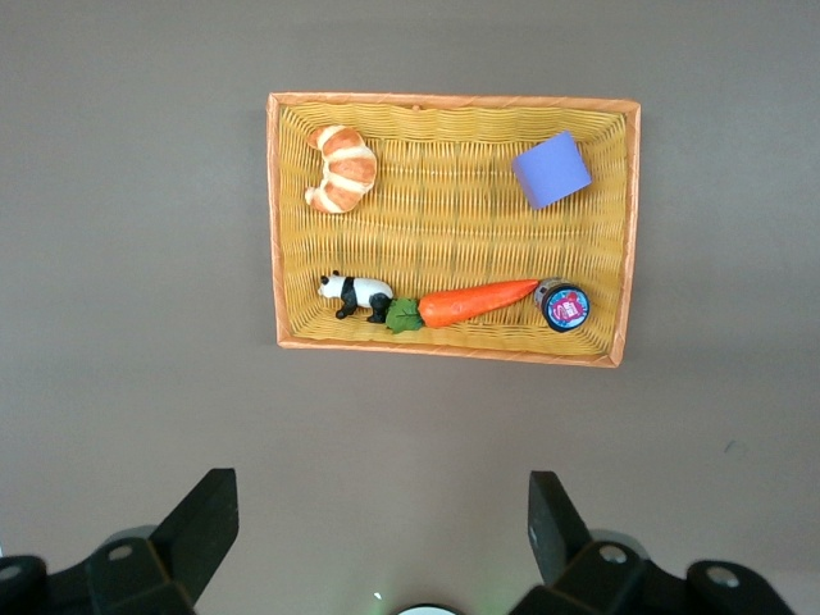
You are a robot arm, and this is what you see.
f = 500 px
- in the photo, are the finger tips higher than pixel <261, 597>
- Yes.
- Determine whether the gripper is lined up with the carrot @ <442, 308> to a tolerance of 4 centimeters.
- no
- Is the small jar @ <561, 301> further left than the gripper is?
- no
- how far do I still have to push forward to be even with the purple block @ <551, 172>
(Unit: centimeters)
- Something like 37.3 centimeters.
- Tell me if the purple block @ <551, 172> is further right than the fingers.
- yes
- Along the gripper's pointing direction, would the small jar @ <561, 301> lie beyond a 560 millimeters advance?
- no
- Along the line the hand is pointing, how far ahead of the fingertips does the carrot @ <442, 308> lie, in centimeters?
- Roughly 43.0 centimeters ahead of the tips.
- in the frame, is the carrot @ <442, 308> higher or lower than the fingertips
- In the frame, the carrot @ <442, 308> appears higher than the fingertips.
